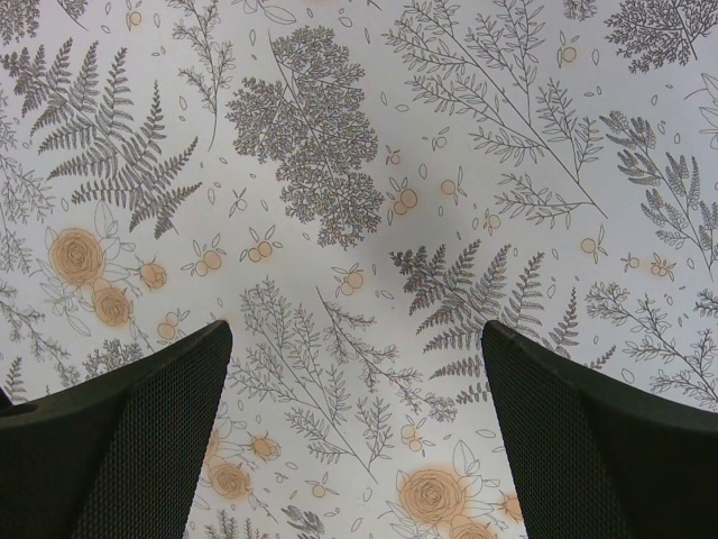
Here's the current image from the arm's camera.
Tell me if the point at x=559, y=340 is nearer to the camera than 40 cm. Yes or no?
Yes.
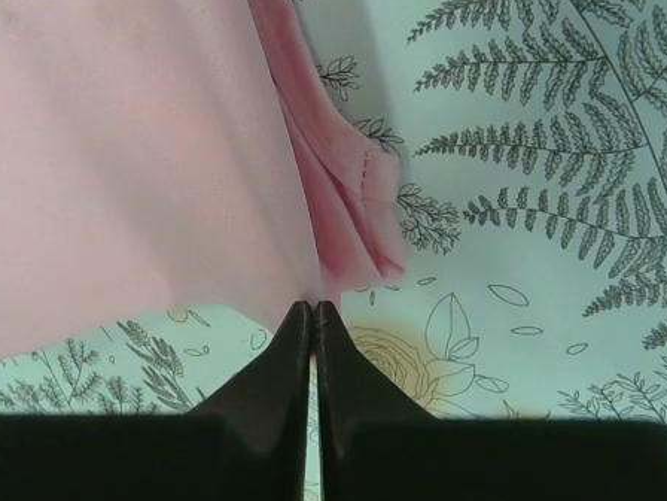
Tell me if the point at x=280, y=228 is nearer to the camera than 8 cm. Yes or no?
No.
